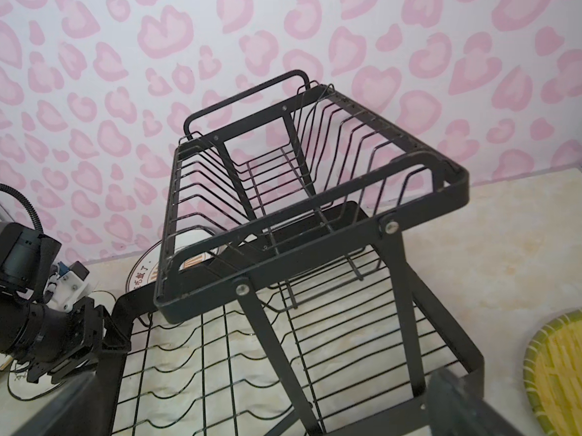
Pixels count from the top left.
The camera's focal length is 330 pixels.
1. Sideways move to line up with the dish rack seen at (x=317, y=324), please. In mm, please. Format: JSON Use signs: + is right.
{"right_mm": 78}
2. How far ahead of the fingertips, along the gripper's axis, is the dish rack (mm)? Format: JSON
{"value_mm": 255}
